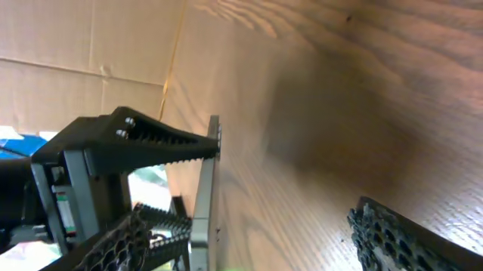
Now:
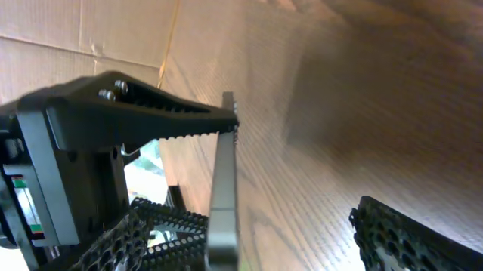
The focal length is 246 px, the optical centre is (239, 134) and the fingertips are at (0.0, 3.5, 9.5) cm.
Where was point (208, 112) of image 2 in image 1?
[196, 142]
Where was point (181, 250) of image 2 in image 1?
[175, 245]
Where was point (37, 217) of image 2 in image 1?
[72, 221]
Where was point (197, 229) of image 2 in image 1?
[187, 228]
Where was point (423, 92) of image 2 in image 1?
[371, 110]
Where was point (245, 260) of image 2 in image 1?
[238, 261]
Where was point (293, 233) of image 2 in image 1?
[279, 235]
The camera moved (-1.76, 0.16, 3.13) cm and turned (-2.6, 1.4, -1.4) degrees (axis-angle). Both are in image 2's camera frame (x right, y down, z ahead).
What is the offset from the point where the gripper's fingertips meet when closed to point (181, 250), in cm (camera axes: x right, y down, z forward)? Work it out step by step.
In image 1: (175, 245)
Lens distortion: small
Corrected for the turn = (175, 245) rotated by (2.6, -1.4, 1.4) degrees = (167, 231)
Shift in y = 231 − 250 = -19 px
Pixels from centre = 231 − 134 = 97 px
Depth = (focal length × move down − pixels from centre × move ahead) / shift = (246 × 0.16 − 97 × 3.13) / (-19) = (39.36 − 303.61) / (-19) = -264.25 / (-19) = 13.9 cm
Right of the camera = (x − centre x) × depth / focal length = (181 − 239) × 13.9 / 246 = -3.3 cm
Down from the camera = (y − centre y) × depth / focal length = (250 − 134) × 13.9 / 246 = 6.6 cm
Offset = (right, down, depth) − fingertips = (-3.3, 6.6, 13.9) − (0.0, 3.5, 9.5) = (-3.3, 3.1, 4.4) cm
Would closing now pinch that exact spot? no
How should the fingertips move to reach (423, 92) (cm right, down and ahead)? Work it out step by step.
In image 1: (371, 110)
Lens distortion: small
Corrected for the turn = (371, 110) rotated by (2.6, -1.4, 1.4) degrees = (365, 102)
Shift in x = 365 − 423 = -58 px
Pixels from centre = 365 − 239 = 126 px
Depth = (focal length × move right − pixels from centre × move ahead) / shift = (246 × (-1.76) − 126 × 3.13) / (-58) = (-432.96 − 394.38) / (-58) = -827.34 / (-58) = 14.3 cm
Right of the camera = (x − centre x) × depth / focal length = (423 − 239) × 14.3 / 246 = 10.7 cm
Down from the camera = (y − centre y) × depth / focal length = (92 − 134) × 14.3 / 246 = -2.4 cm
Offset = (right, down, depth) − fingertips = (10.7, -2.4, 14.3) − (0.0, 3.5, 9.5) = (10.7, -5.9, 4.8) cm
Would closing now pinch that exact spot? no
